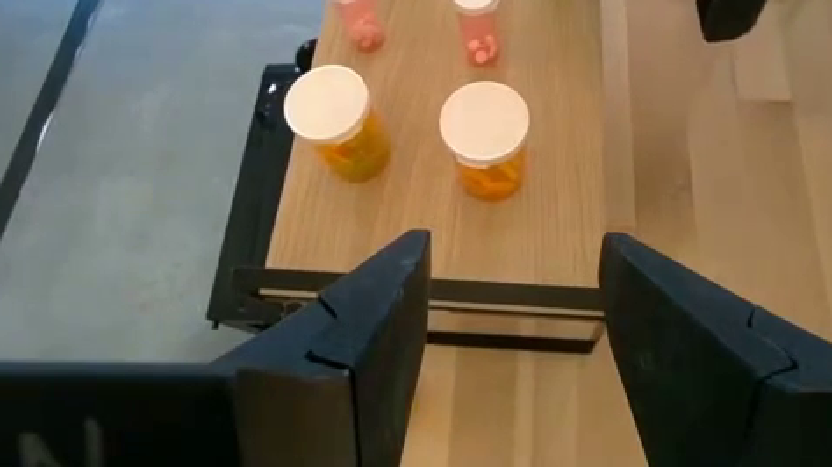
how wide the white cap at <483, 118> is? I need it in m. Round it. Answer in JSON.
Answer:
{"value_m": 0.05}
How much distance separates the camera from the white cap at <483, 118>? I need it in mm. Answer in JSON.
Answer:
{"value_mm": 299}
